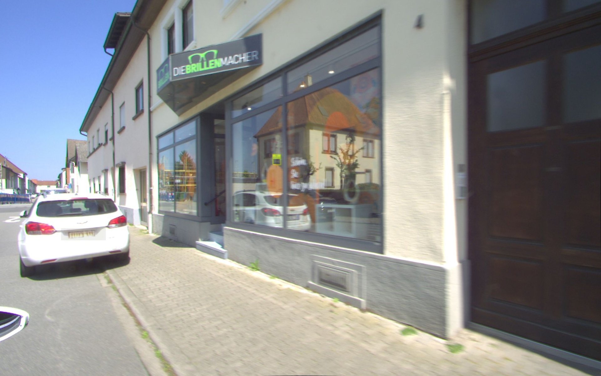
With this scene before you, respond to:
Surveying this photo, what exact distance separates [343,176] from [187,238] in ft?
18.1

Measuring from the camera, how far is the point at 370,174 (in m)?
4.50

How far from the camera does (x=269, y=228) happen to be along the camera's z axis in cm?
553

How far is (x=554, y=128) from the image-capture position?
2536 mm

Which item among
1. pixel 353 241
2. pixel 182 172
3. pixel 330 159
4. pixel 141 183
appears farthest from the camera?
pixel 141 183

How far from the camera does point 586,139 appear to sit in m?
2.41

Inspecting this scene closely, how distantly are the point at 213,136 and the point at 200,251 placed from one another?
272 cm

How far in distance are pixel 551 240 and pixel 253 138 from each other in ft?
18.9

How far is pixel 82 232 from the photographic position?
5.67 m

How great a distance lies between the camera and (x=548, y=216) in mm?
2592

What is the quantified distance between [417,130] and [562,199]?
4.27 ft

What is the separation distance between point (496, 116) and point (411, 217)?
1.53 metres

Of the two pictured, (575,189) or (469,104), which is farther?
(469,104)

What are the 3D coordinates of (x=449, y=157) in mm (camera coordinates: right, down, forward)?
(1364, -325, 2830)

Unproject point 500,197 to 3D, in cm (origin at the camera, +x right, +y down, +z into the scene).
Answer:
(188, 3, 289)

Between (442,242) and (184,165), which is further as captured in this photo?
(184,165)

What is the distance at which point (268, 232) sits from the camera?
16.9ft

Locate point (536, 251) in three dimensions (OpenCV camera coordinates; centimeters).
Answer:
(204, 48, 266)

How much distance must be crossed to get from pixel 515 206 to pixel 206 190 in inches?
253

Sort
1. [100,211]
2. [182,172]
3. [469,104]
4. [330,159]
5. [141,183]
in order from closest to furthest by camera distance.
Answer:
[469,104], [330,159], [100,211], [182,172], [141,183]

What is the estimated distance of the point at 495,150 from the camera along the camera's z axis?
2889mm

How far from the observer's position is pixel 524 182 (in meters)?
2.76
